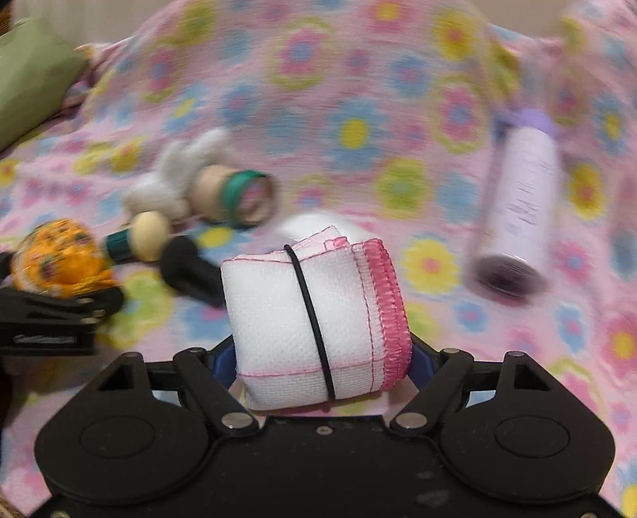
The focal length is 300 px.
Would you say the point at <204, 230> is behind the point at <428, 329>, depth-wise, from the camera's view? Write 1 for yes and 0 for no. 1
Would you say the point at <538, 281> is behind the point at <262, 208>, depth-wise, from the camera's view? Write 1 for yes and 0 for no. 0
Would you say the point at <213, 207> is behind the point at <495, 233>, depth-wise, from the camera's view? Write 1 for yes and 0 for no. 1
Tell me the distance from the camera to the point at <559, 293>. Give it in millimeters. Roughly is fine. 204
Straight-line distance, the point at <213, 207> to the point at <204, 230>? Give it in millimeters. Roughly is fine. 27
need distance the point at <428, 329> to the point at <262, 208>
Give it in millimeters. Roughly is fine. 165
